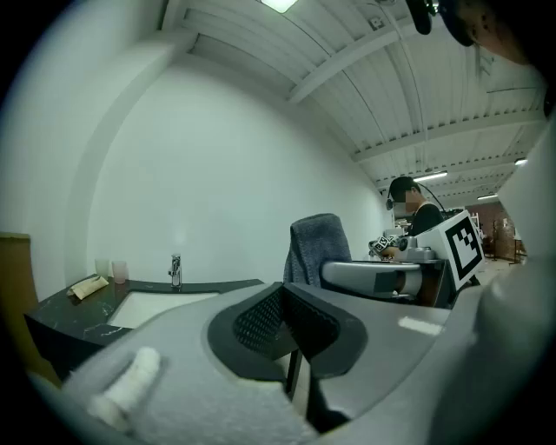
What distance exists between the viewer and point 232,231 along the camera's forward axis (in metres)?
0.787

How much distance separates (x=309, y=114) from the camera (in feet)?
5.055

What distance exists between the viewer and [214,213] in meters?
0.731

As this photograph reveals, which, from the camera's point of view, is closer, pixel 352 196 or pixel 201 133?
pixel 201 133

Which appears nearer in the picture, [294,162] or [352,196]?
[294,162]

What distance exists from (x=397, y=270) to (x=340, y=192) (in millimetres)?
1884

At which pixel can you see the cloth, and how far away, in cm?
(314, 251), 14.4 cm

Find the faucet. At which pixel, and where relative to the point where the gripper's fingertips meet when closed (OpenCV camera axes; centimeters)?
(175, 270), offset (-50.2, 18.8, 40.1)

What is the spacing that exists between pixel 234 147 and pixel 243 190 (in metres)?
0.336

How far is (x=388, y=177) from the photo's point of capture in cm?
303.9

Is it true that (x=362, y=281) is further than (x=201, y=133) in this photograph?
No

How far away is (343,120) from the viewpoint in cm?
159.6

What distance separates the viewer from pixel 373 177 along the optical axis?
3193 mm

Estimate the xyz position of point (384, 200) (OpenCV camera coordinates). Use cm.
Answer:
(357.1, -68.7, 372.7)

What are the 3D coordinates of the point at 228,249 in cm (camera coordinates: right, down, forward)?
(-31.0, 17.3, 75.6)

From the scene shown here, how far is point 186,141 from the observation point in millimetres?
643

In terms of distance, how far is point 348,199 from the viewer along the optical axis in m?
1.893

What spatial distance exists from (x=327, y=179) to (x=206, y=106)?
1.470 metres

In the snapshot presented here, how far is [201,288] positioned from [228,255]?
0.240 m
